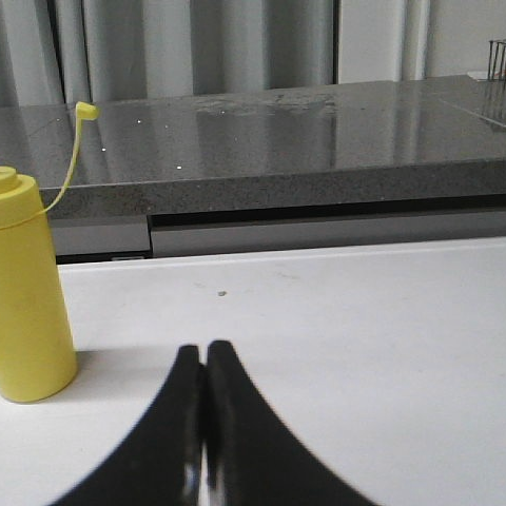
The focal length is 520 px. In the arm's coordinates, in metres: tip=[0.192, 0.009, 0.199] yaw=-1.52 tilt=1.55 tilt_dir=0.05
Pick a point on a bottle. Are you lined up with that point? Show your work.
Bottle: pixel (11, 286)
Spot straight below the gripper: below the image
Error right in the image ≈ -0.144 m
Error up in the image ≈ 0.221 m
Image right, in the arm's axes = (cos(yaw), sin(yaw)) = (cos(-1.52), sin(-1.52)) = (0.051, -0.999)
Image up, in the arm's axes = (-sin(yaw), cos(yaw)) = (0.999, 0.051)
Move = error right × image right + error up × image up = -0.144 × (0.051, -0.999) + 0.221 × (0.999, 0.051) = (0.213, 0.155) m
New position = tip + move = (0.192, 0.009) + (0.213, 0.155) = (0.405, 0.164) m
Length of the move = √(0.213² + 0.155²) = 0.263 m
Lined up (within 0.02 m)? 0.263 ≥ 0.02, so no
